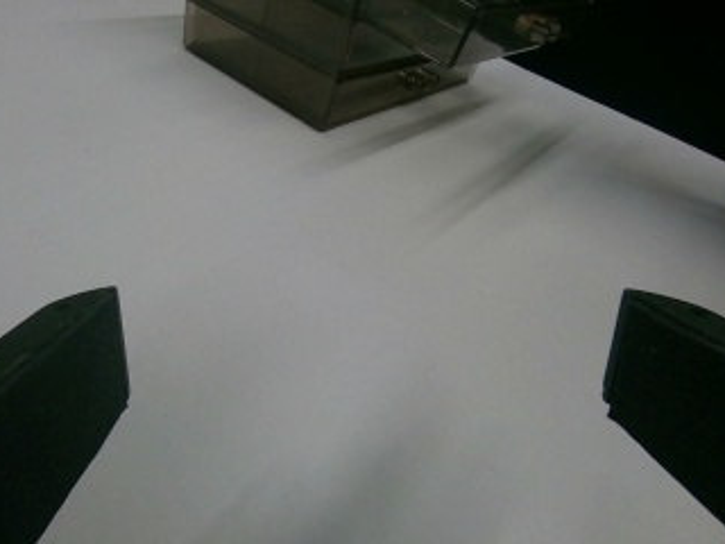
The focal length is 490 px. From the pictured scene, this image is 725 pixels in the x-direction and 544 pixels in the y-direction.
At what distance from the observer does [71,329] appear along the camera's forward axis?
71 mm

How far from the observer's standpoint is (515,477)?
17.4 centimetres

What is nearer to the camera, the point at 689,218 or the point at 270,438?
the point at 270,438

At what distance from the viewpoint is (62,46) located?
28.8 cm

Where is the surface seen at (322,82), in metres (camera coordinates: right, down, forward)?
(-0.024, -0.114, 0.294)

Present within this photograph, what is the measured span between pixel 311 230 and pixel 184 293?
74mm

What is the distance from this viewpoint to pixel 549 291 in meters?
0.263

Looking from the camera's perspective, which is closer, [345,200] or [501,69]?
[345,200]

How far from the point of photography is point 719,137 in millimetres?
551

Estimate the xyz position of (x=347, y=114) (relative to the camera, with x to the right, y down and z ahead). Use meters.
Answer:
(-0.010, -0.104, 0.324)

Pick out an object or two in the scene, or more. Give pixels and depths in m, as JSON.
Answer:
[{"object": "box", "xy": [329, 53], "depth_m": 0.284}]

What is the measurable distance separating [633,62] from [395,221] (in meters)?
0.447

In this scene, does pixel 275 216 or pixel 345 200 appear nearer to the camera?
pixel 275 216

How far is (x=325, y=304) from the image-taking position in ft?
0.668

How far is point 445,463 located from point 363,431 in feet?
0.097

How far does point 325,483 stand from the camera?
14.9cm

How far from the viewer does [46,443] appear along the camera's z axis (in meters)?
0.066

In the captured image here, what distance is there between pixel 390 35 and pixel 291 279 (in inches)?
5.60
